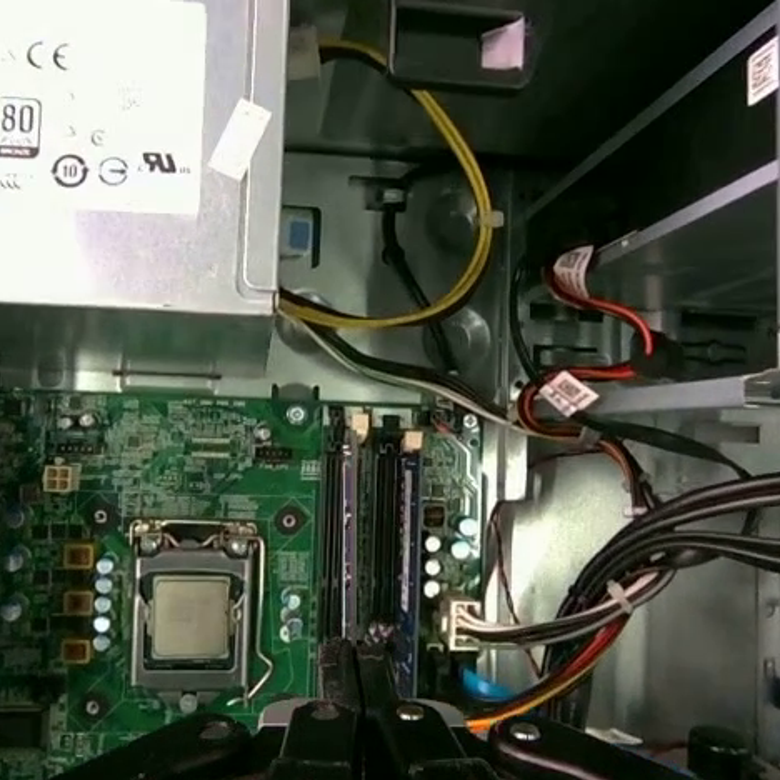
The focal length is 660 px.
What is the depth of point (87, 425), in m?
0.260
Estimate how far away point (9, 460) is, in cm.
26.0
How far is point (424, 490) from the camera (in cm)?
27.3
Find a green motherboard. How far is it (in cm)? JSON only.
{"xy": [114, 565], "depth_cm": 26.1}
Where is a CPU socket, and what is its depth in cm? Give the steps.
Location: (192, 629)
Edge pixels: (190, 692), (196, 522)
Apparent size = √((196 - 190)² + (692 - 522)²) = 170 px
Physical size ≈ 6.6 cm
Depth = focal length · physical size / apparent size = 660 · 6.6 / 170 = 25.6 cm
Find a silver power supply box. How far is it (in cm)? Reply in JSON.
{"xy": [29, 184], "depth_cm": 12.6}
